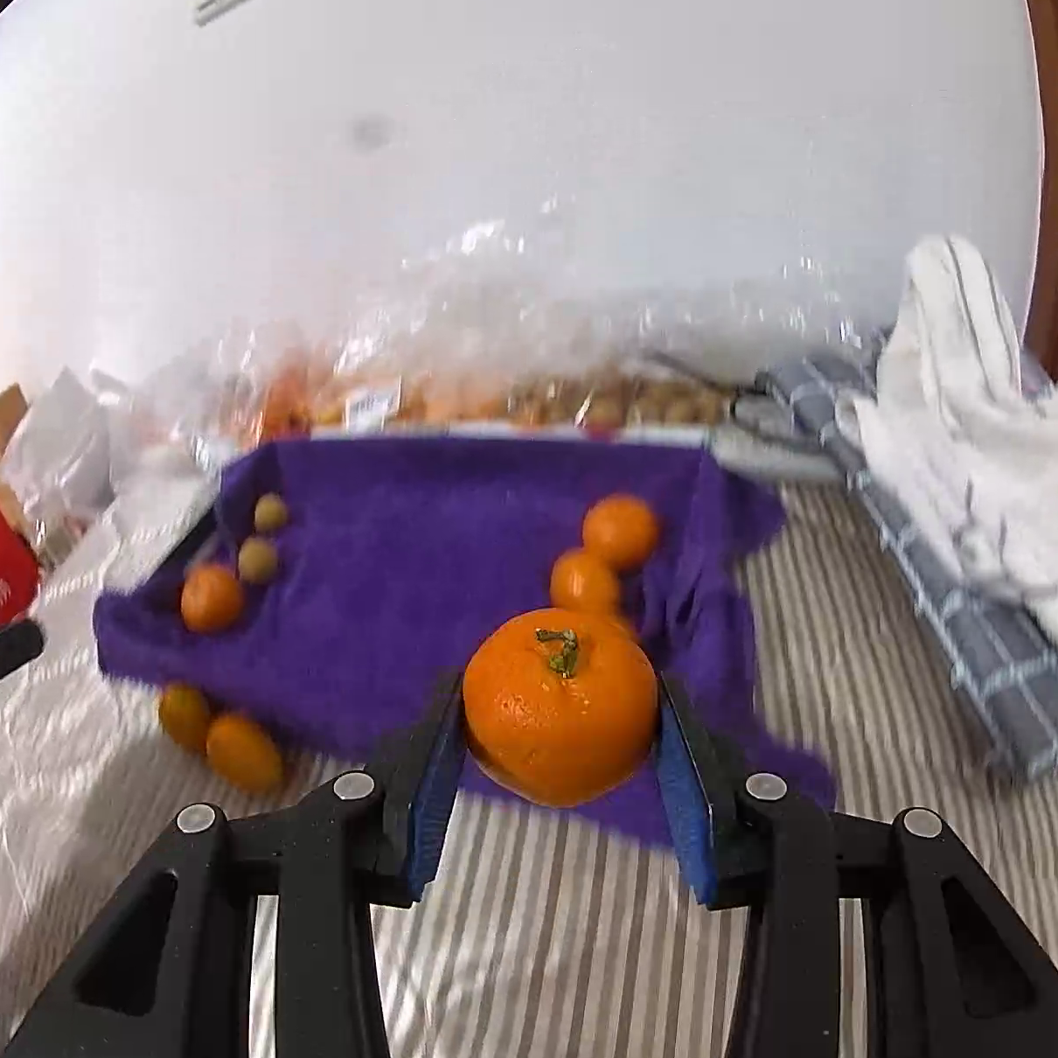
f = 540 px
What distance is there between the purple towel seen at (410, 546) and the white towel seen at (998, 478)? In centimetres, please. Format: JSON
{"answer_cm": 32.6}

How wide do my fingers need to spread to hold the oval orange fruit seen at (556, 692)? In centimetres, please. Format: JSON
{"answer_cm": 3.8}

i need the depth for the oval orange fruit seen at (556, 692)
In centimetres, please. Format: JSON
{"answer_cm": 9.6}

